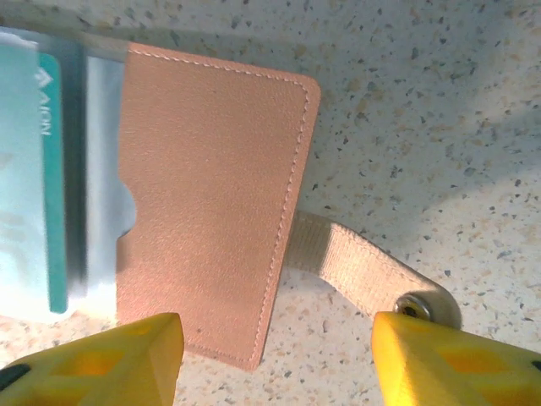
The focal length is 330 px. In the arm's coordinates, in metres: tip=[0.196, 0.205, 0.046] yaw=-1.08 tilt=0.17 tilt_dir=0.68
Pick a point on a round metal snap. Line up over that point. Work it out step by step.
Round metal snap: at (414, 306)
Where the gripper would land: (277, 294)
Error right in the picture ≈ 0.036 m
Error up in the picture ≈ 0.012 m (as if seen from straight overhead; perspective puts the point's pixel below the landing spot)
Picture right, in the arm's axes = (cos(yaw), sin(yaw)) = (cos(-1.08), sin(-1.08)) = (0.471, -0.882)
Picture up, in the arm's axes = (-sin(yaw), cos(yaw)) = (0.882, 0.471)
Move = error right · picture right + error up · picture up = 0.036 · (0.471, -0.882) + 0.012 · (0.882, 0.471) = (0.028, -0.026) m
Target = tip + move = (0.196, 0.205) + (0.028, -0.026) = (0.224, 0.179) m
Distance to move = √(0.028² + (-0.026)²) = 0.038 m
Lined up to begin with (within 0.02 m)? 0.038 ≥ 0.02, so no
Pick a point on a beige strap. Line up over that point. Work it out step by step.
Beige strap: at (355, 262)
Where the gripper would land: (277, 294)
Error right in the picture ≈ 0.025 m
Error up in the picture ≈ 0.014 m
Picture right, in the arm's axes = (cos(yaw), sin(yaw)) = (cos(-1.08), sin(-1.08)) = (0.471, -0.882)
Picture up, in the arm's axes = (-sin(yaw), cos(yaw)) = (0.882, 0.471)
Move = error right · picture right + error up · picture up = 0.025 · (0.471, -0.882) + 0.014 · (0.882, 0.471) = (0.024, -0.015) m
Target = tip + move = (0.196, 0.205) + (0.024, -0.015) = (0.220, 0.190) m
Distance to move = √(0.024² + (-0.015)²) = 0.028 m
Lined up to begin with (within 0.02 m)? 0.028 ≥ 0.02, so no
